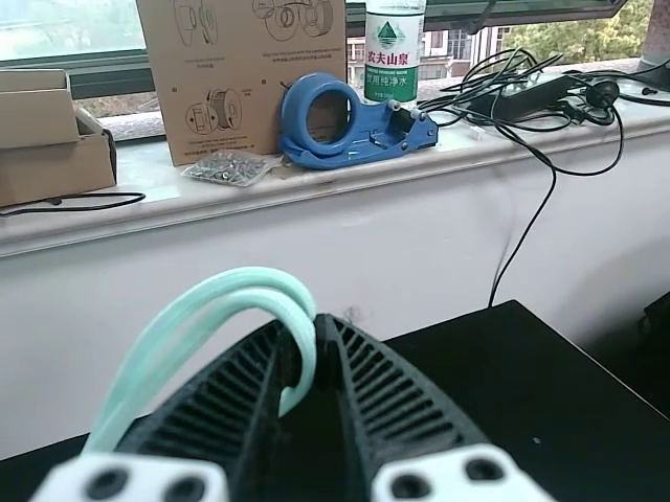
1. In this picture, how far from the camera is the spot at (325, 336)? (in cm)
Its depth is about 12.7 cm.
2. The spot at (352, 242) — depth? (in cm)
The depth is 53.4 cm.
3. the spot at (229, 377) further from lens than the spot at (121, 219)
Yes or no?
no
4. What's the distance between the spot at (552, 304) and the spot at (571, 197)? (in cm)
That's roughly 17.3 cm.
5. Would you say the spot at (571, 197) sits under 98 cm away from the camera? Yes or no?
yes
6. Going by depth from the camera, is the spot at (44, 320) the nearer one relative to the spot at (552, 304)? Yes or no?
yes
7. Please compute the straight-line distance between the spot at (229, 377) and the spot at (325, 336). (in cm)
Roughly 3.1 cm.
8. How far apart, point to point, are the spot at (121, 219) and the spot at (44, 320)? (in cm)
It comes to 13.3 cm.
